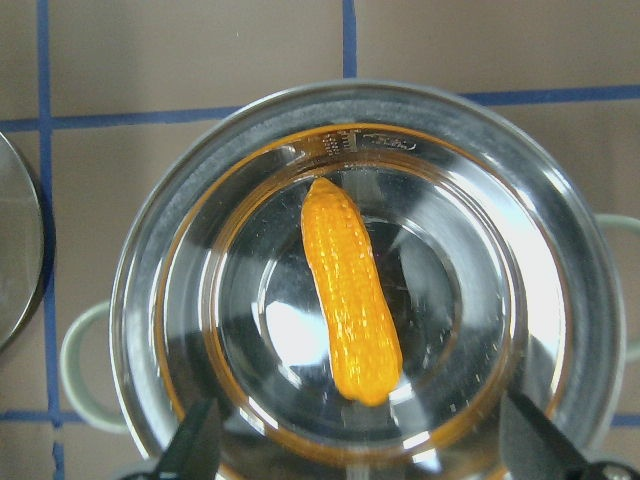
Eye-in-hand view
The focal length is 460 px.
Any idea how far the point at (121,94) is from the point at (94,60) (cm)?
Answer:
About 3.6 centimeters
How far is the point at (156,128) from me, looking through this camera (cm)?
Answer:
About 36.1 centimeters
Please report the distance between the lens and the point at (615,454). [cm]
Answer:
About 33.2 centimeters
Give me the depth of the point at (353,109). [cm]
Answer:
About 22.5 centimeters
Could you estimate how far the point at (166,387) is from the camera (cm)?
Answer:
About 23.7 centimeters
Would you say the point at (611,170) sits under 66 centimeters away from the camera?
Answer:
Yep
